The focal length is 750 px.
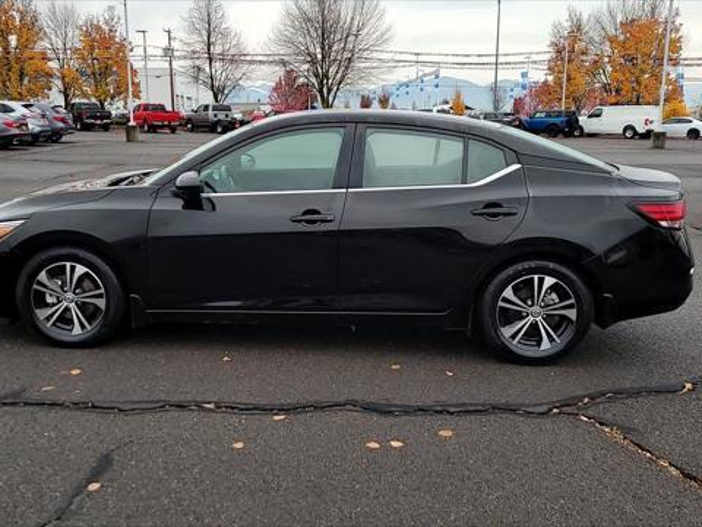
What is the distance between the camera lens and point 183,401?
4.11 metres

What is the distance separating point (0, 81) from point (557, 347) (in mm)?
57215

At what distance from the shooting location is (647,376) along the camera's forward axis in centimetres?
476

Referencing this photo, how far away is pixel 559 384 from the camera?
4.59m

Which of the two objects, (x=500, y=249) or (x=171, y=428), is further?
(x=500, y=249)

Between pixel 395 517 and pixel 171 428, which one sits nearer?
pixel 395 517

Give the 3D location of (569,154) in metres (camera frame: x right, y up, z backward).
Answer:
(1.43, 0.71, -5.03)

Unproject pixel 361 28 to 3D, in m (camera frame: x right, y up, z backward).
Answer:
(0.85, 18.68, -60.17)

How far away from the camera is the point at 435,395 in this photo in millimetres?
4323

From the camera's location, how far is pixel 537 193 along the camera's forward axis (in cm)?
479

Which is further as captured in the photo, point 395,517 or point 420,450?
point 420,450

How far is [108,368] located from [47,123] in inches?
1146

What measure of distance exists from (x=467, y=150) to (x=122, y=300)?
244 cm

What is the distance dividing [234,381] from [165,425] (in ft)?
2.27

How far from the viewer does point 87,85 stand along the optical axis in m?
62.5

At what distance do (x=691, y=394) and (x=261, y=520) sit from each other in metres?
2.77

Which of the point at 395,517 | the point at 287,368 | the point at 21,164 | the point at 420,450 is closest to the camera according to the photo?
the point at 395,517

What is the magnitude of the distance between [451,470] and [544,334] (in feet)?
5.55

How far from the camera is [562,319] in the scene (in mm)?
4874

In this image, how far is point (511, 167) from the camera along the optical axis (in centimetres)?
487

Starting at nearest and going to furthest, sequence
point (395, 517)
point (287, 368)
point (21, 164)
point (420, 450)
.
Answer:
point (395, 517), point (420, 450), point (287, 368), point (21, 164)

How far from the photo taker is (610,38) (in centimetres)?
6064

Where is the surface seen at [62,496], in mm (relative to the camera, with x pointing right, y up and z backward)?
(-1206, -975, -3081)
